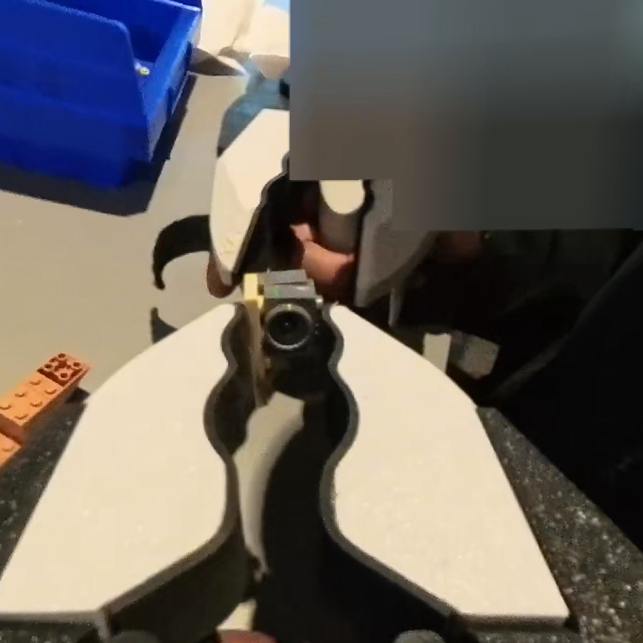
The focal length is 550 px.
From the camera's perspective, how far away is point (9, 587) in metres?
0.060

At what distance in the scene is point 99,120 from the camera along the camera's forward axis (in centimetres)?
31.0

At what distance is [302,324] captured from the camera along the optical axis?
0.429 feet

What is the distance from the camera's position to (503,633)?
61 millimetres

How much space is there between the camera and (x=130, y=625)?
0.195ft

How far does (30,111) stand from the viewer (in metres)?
0.307

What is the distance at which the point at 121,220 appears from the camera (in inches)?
13.00

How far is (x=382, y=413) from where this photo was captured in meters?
0.092
